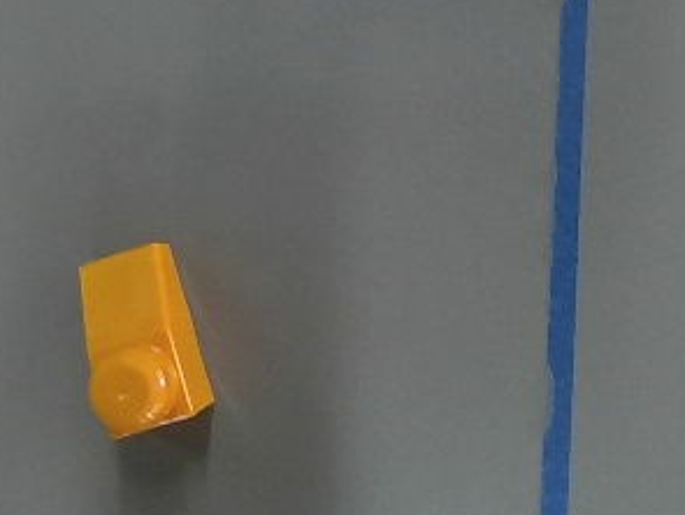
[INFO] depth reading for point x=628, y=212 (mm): 400
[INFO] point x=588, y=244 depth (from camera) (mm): 401
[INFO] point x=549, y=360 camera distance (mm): 402
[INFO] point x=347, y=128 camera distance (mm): 407
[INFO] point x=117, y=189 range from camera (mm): 413
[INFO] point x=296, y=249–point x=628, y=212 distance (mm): 124
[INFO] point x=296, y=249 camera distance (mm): 408
